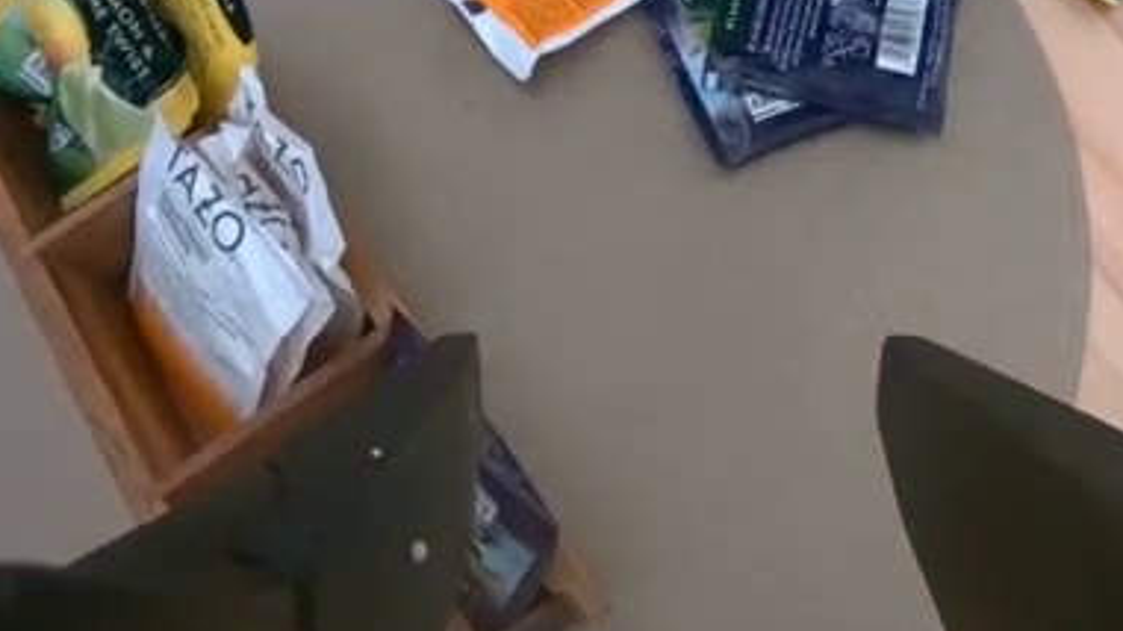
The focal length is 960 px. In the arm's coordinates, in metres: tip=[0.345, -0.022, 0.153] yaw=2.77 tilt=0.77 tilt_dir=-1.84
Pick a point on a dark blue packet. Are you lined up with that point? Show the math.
Dark blue packet: at (750, 122)
Spot straight below the gripper: (694, 516)
Gap right in the image ≈ 0.021 m
Gap up in the image ≈ 0.117 m
Image right, in the arm's axes = (cos(yaw), sin(yaw)) = (cos(2.77), sin(2.77)) = (-0.932, 0.363)
Image up, in the arm's axes = (-sin(yaw), cos(yaw)) = (-0.363, -0.932)
Move = gap right × image right + gap up × image up = 0.021 × (-0.932, 0.363) + 0.117 × (-0.363, -0.932) = (-0.062, -0.101) m
New position = tip + move = (0.345, -0.022) + (-0.062, -0.101) = (0.283, -0.123) m
Length of the move = √((-0.062)² + (-0.101)²) = 0.119 m
Lined up (within 0.02 m)? 0.119 ≥ 0.02, so no
